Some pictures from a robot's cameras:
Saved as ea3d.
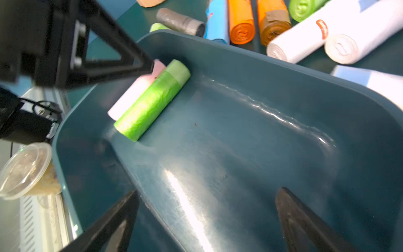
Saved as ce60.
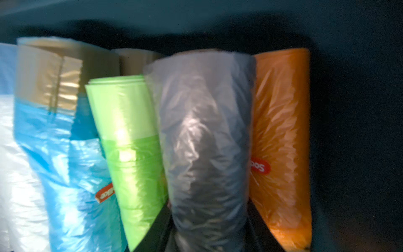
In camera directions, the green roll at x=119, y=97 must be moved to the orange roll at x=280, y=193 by 8.9 centimeters right, 5.3 centimeters down and 2.5 centimeters forward.
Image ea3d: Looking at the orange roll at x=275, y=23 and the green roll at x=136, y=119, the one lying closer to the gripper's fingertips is the green roll.
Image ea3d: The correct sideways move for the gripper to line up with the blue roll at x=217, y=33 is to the right.
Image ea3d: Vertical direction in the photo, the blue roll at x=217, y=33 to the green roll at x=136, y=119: down.
